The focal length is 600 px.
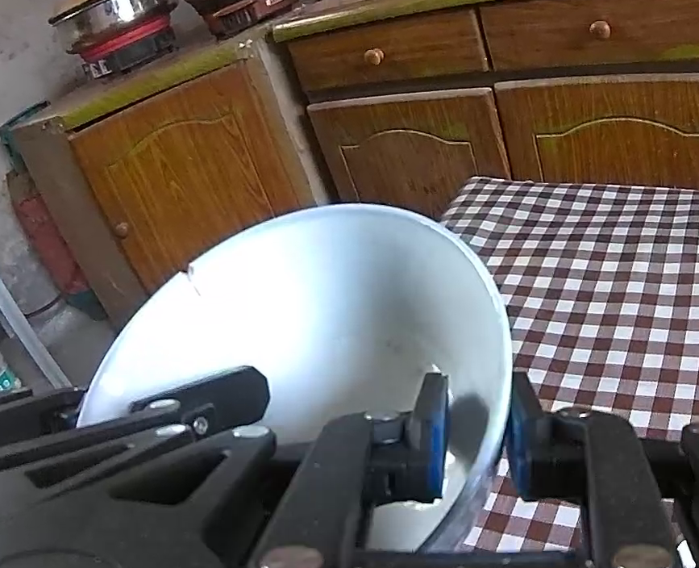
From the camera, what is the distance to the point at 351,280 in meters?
0.18

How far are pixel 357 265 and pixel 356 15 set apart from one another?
0.80 metres

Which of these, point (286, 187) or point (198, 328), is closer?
point (198, 328)

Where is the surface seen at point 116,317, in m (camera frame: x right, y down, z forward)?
(-0.628, 0.095, 1.520)

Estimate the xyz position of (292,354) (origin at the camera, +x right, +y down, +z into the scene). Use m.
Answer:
(-0.018, 0.022, 0.184)

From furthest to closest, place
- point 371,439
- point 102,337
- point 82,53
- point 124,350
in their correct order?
point 102,337 > point 82,53 > point 124,350 > point 371,439

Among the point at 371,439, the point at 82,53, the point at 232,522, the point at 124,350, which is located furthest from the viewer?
the point at 82,53

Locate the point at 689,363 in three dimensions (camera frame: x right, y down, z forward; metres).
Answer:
(0.264, 0.067, 0.414)

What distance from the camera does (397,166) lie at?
39.74 inches

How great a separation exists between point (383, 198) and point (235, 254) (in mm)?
914

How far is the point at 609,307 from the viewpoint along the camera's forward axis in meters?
0.50

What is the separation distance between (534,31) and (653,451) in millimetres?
759

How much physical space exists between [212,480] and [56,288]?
6.402 feet

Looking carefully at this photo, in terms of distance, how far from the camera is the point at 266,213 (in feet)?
3.74

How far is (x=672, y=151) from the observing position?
70.4 centimetres

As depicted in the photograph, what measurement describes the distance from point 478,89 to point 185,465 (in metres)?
0.83

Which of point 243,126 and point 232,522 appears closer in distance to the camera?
point 232,522

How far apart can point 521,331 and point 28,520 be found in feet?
1.62

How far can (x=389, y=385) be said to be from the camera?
173 mm

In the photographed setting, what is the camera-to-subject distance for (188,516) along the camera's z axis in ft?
0.22

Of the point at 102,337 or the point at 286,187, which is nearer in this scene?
the point at 286,187

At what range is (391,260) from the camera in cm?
16.5

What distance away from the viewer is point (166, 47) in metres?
1.27
